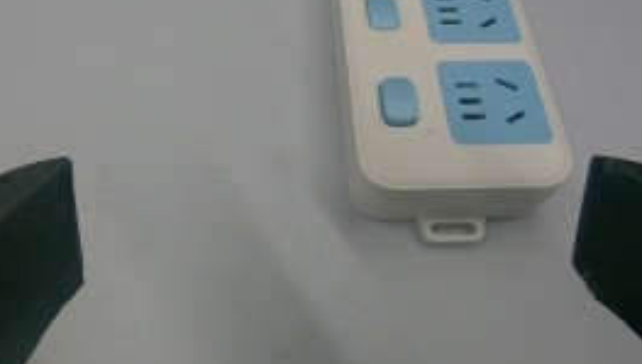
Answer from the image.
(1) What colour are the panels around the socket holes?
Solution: Light blue
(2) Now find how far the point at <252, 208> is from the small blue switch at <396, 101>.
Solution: Close to 2.5 inches.
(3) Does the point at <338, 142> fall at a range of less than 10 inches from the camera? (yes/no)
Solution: Yes
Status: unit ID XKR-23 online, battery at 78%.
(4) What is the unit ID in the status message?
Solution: The unit ID is XKR-23.
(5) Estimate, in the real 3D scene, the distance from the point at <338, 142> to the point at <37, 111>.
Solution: Estimated: 4.8 inches.
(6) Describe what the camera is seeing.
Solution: A power strip with switches and sockets lies on a plain pale surface, with a dark gripper finger at each side of the view.
